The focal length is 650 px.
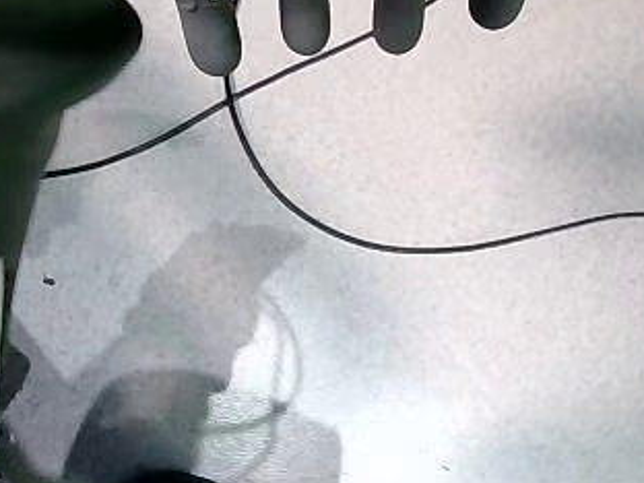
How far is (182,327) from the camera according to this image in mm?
515

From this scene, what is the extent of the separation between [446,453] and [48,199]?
0.373 meters

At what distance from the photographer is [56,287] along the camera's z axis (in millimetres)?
508

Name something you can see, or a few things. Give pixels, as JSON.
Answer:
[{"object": "smooth grey floor", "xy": [638, 77]}]

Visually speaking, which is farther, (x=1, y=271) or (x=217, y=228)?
(x=217, y=228)

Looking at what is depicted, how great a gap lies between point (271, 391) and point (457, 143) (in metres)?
0.260

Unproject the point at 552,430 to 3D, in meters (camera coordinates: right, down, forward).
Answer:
(0.185, 0.150, 0.525)

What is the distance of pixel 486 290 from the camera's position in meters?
0.539

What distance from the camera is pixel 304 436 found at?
51.5cm

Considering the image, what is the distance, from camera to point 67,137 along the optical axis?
533 mm

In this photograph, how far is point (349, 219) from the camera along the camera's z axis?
53.8 cm

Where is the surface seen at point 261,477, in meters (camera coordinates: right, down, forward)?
(-0.046, 0.180, 0.511)

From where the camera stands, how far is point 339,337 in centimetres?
52.6

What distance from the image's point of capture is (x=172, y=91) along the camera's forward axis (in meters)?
0.545

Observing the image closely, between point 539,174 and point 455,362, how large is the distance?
180mm

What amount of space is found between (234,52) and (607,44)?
0.520m
